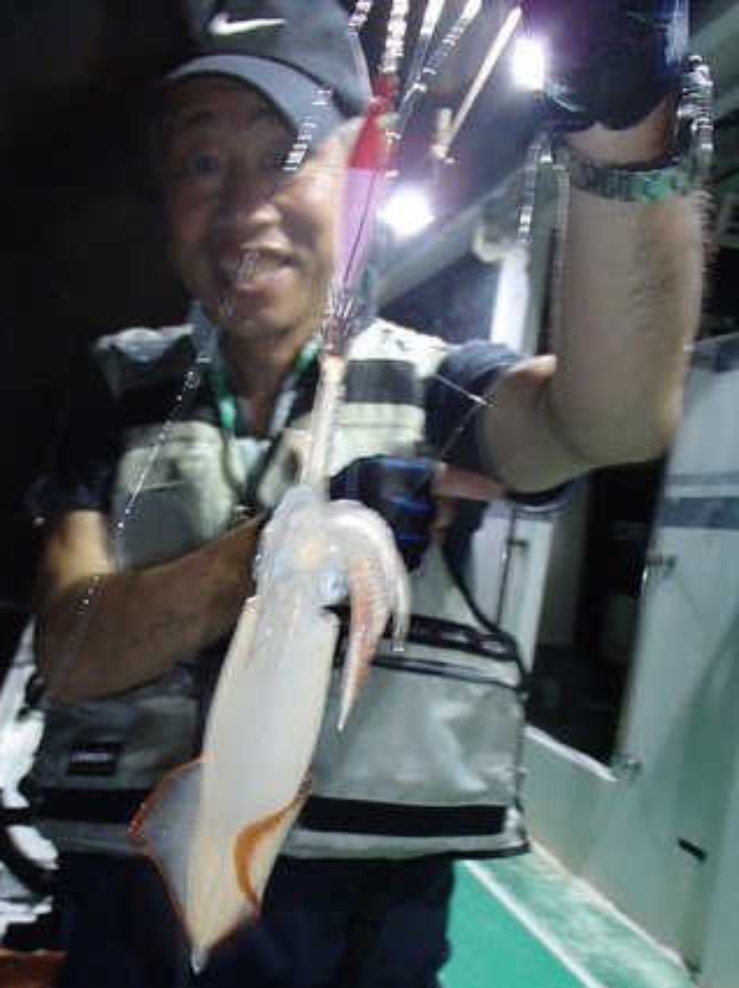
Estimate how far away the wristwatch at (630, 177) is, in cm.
42.4
